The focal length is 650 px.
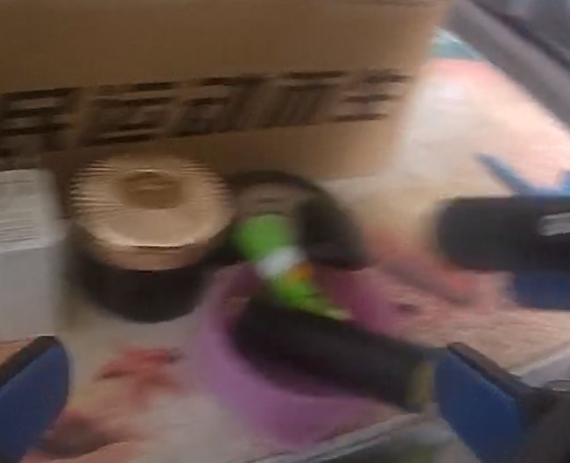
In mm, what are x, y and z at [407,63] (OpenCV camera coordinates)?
(58, -78, 299)

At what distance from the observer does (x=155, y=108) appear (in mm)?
256

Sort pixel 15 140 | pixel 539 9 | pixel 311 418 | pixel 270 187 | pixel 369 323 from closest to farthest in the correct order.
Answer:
1. pixel 311 418
2. pixel 15 140
3. pixel 369 323
4. pixel 270 187
5. pixel 539 9

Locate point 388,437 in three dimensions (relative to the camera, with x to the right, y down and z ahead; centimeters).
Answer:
(3.8, 7.5, 22.9)

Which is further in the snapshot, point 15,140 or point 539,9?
point 539,9

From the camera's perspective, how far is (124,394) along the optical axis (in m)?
0.224

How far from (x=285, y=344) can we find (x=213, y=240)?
49mm

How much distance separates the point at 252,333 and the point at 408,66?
154 millimetres

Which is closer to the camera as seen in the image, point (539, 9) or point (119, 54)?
point (119, 54)

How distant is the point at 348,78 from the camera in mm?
290

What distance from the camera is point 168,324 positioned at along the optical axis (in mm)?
251

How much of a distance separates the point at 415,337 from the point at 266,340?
83mm

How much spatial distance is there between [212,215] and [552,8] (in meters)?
0.446

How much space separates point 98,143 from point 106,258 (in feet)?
0.190

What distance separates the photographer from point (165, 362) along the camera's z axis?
238 millimetres

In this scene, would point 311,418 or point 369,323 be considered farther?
point 369,323

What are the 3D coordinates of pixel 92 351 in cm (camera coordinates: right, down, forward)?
(-7.1, 4.5, 23.4)

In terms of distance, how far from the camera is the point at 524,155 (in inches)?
16.35

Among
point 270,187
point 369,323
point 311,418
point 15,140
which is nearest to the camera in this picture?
point 311,418

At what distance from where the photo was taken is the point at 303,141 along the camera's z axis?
30.6cm

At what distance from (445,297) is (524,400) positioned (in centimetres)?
19.6

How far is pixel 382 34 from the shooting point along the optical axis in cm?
28.0

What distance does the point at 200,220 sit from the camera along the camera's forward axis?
0.238 metres
